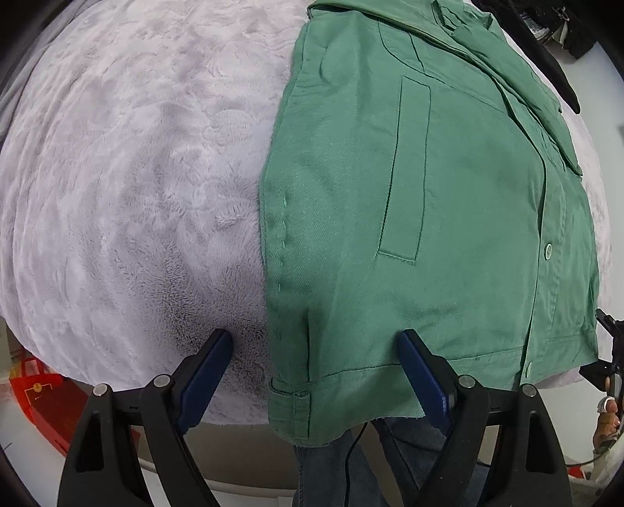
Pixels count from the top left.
Input: What's the distance to the surface at (123, 151) from the camera position?
Output: 95 mm.
Input: Range to the surface at (215, 349)?
Output: Around 92 mm.
Input: From where the camera sits, does the surface at (151, 275) lie nearer than the surface at (385, 185)?
Output: Yes
Input: Estimate how far from the lens the surface at (233, 123) is.
Output: Close to 111 mm.
Input: Please compute the straight-line distance between the surface at (233, 123) and the surface at (250, 367).
Output: The distance is about 131 mm.
